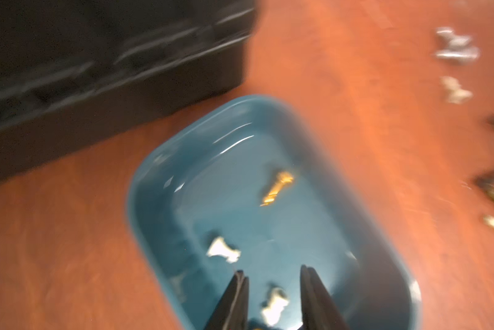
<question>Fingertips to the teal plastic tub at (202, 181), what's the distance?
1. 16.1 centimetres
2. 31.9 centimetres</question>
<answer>1. 16.1 centimetres</answer>
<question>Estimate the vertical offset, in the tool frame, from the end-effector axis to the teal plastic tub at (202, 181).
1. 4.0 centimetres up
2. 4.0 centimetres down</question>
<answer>2. 4.0 centimetres down</answer>
